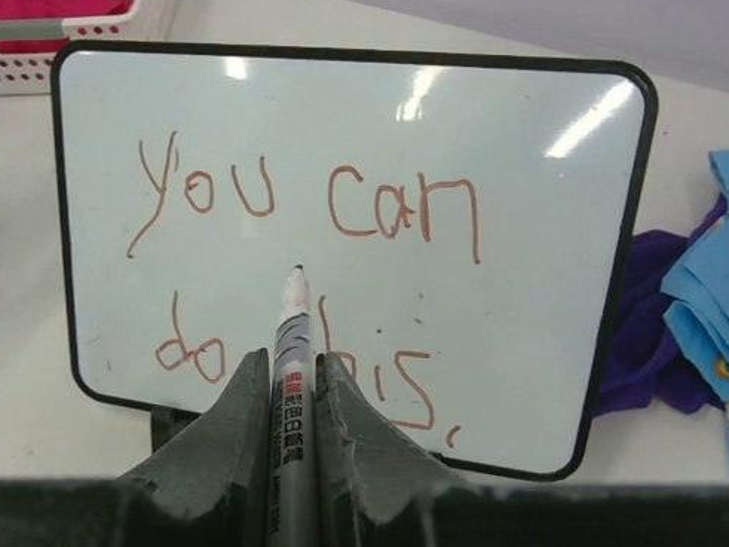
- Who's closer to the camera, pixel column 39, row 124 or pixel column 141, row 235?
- Pixel column 141, row 235
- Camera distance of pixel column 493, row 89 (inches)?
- Approximately 11.7 inches
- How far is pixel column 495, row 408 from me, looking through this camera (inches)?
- Approximately 13.4 inches
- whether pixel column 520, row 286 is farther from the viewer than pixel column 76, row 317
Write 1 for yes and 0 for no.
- 0
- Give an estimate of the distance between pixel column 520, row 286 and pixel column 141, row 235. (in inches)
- Approximately 8.0 inches
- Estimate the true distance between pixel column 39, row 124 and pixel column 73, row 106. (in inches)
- Approximately 11.6 inches
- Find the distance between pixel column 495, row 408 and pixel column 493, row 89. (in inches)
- Approximately 6.2 inches
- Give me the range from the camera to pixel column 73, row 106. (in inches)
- Approximately 13.1 inches
